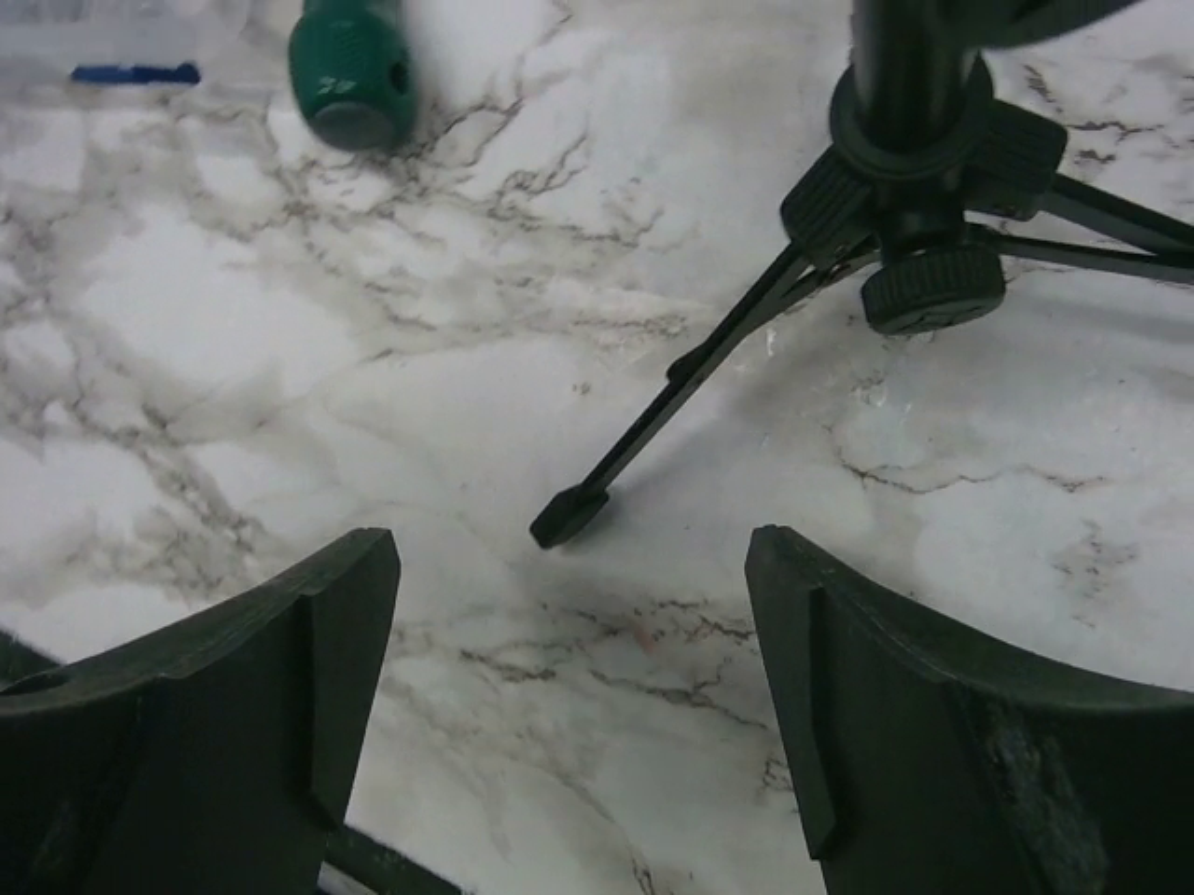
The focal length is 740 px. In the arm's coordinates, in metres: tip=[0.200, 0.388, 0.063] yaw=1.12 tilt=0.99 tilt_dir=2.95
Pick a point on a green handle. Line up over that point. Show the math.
Green handle: at (355, 75)
Going straight down, the gripper lands at: (646, 537)
Offset right in the picture ≈ -0.067 m
Offset up in the picture ≈ 0.123 m
Picture right, in the arm's axes = (cos(yaw), sin(yaw)) = (cos(1.12), sin(1.12)) = (0.436, 0.900)
Picture up, in the arm's axes = (-sin(yaw), cos(yaw)) = (-0.900, 0.436)
Move = offset right × picture right + offset up × picture up = -0.067 × (0.436, 0.900) + 0.123 × (-0.900, 0.436) = (-0.140, -0.007) m
New position = tip + move = (0.200, 0.388) + (-0.140, -0.007) = (0.060, 0.381) m
Length of the move = √((-0.140)² + (-0.007)²) = 0.140 m
Lined up already (within 0.02 m)? 0.140 ≥ 0.02, so no
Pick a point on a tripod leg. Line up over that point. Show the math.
Tripod leg: at (642, 433)
Going straight down, the gripper lands at: (646, 537)
Offset right in the picture ≈ 0.007 m
Offset up in the picture ≈ 0.025 m
Picture right, in the arm's axes = (cos(yaw), sin(yaw)) = (cos(1.12), sin(1.12)) = (0.436, 0.900)
Picture up, in the arm's axes = (-sin(yaw), cos(yaw)) = (-0.900, 0.436)
Move = offset right × picture right + offset up × picture up = 0.007 × (0.436, 0.900) + 0.025 × (-0.900, 0.436) = (-0.019, 0.017) m
New position = tip + move = (0.200, 0.388) + (-0.019, 0.017) = (0.181, 0.405) m
Length of the move = √((-0.019)² + 0.017²) = 0.025 m
Lined up already (within 0.02 m)? 0.025 ≥ 0.02, so no
